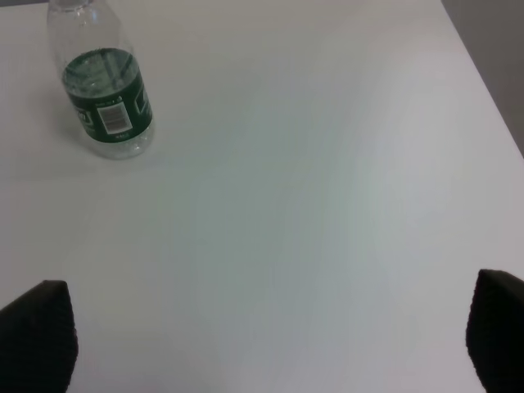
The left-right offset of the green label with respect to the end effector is 12.0 centimeters to the left.
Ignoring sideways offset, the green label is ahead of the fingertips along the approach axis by 27.6 centimeters.
